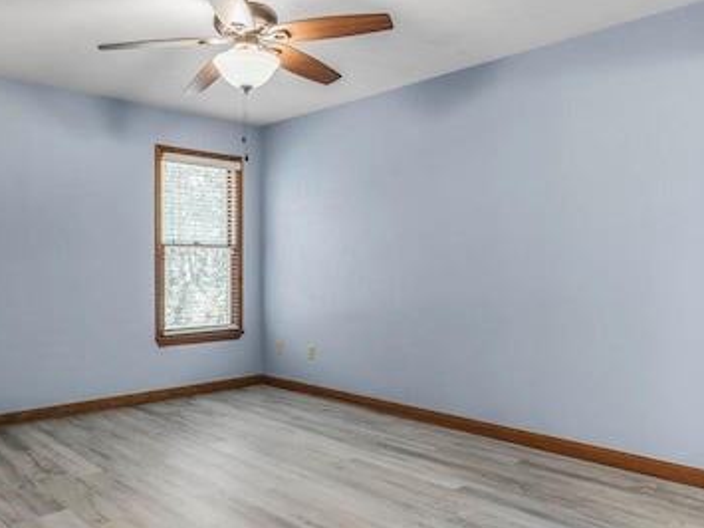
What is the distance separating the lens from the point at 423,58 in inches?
164

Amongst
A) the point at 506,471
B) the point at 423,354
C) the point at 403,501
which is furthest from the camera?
the point at 423,354

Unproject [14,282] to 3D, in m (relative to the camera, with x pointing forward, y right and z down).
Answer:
(4.06, -2.43, 0.14)

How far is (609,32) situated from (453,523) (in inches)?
112

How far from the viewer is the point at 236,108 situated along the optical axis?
17.0 ft

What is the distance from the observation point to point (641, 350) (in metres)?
3.74

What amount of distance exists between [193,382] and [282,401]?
2.72 feet

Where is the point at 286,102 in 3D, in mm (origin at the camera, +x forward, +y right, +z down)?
(5055, -565, -1348)

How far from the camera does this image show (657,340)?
145 inches

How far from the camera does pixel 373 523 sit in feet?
9.14

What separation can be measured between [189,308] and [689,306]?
11.9 ft

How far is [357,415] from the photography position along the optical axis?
15.6ft

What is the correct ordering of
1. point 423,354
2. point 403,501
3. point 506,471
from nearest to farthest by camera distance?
point 403,501 → point 506,471 → point 423,354

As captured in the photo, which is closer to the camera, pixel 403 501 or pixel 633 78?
pixel 403 501

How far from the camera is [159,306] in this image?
498 centimetres

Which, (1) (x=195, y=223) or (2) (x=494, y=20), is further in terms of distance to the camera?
(1) (x=195, y=223)

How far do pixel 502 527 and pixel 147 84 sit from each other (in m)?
3.60

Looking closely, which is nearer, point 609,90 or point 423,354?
point 609,90

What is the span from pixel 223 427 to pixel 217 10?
2818mm

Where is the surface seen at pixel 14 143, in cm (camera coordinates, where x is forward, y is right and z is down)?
(406, -244, -87)

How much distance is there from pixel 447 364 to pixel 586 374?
3.08 ft

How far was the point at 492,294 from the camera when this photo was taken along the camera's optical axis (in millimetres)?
4347

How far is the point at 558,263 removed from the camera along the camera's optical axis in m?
4.06
